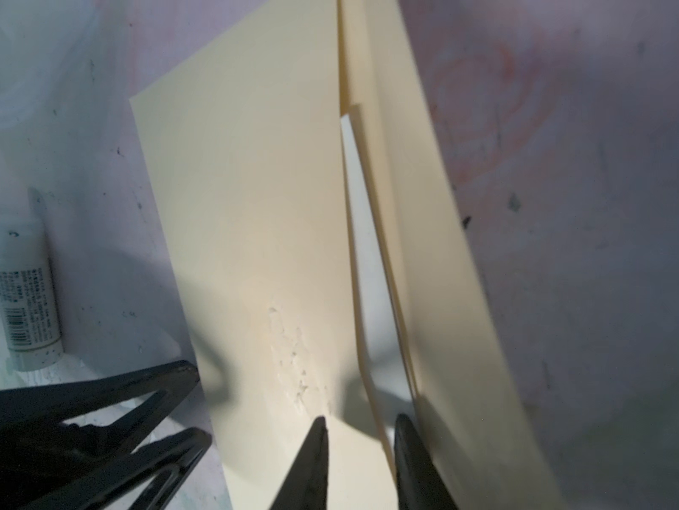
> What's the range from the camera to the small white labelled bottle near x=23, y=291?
20 cm.
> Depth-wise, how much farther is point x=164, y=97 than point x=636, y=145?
7 cm.
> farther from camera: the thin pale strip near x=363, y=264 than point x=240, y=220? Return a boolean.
False
